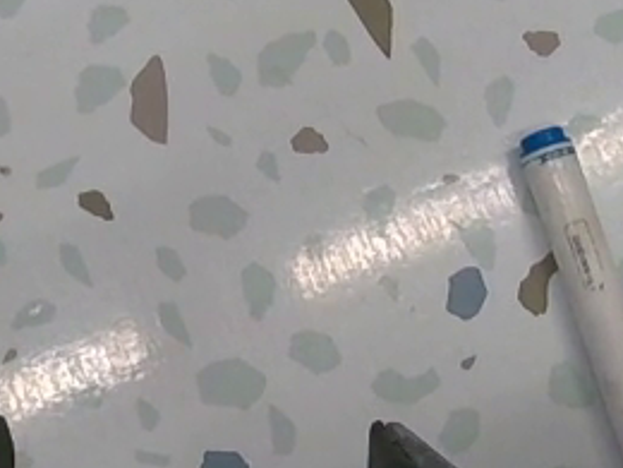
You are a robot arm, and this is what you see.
(1) How far does the spot at pixel 420,294 lie from the point of view of this shot?
Solution: approximately 28.3 cm
(2) Could you work out the distance between the spot at pixel 226,306 and the spot at pixel 420,294?
Solution: approximately 5.8 cm
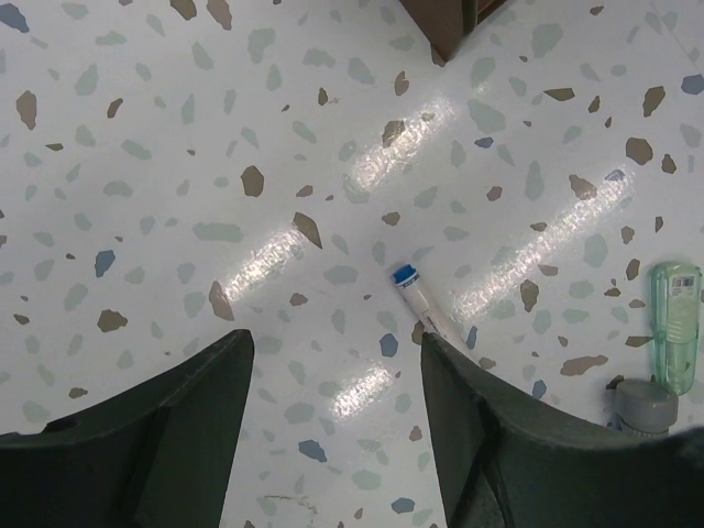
(3) How far does the spot at pixel 396,355 lie from the point of view of this shot?
Solution: approximately 28.0 cm
(4) Could you work out the distance between the spot at pixel 112,66 and the spot at pixel 111,470?
Solution: approximately 27.4 cm
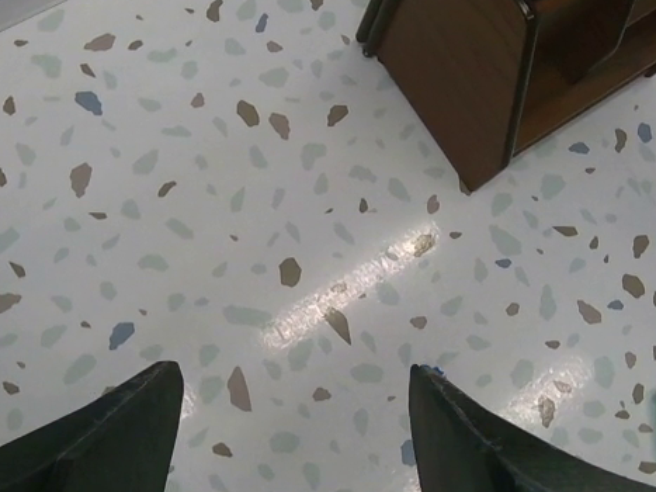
(5) How far does the spot at pixel 524,491 lie from the point of view of this shot?
Solution: approximately 6.7 cm
(6) Could you work out the distance between the spot at pixel 524,491 and the spot at pixel 236,167?
Solution: approximately 32.0 cm
